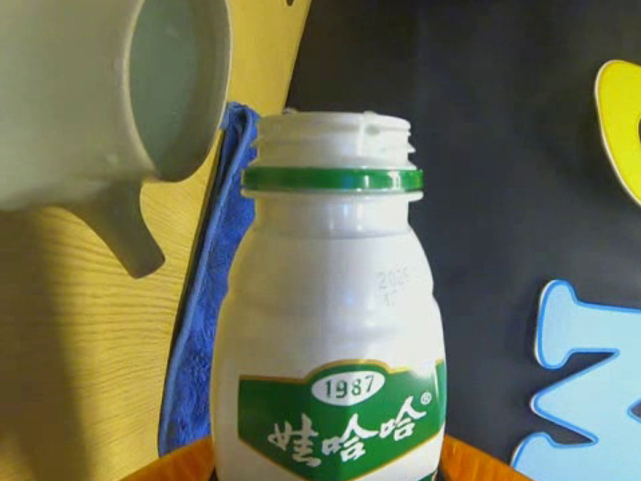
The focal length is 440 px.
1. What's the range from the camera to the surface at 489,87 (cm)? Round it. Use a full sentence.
The surface at 489,87 lies at roughly 52 cm from the camera.
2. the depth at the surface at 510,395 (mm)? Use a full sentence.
Looking through the camera, the surface at 510,395 is about 429 mm away.
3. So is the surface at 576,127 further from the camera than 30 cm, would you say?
Yes
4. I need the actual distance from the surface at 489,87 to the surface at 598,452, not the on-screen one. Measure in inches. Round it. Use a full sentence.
The surface at 489,87 and the surface at 598,452 sit about 23 in from each other.
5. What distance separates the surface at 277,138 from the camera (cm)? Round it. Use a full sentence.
The surface at 277,138 lies at roughly 8 cm from the camera.
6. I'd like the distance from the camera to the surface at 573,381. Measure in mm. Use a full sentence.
The depth of the surface at 573,381 is 422 mm.
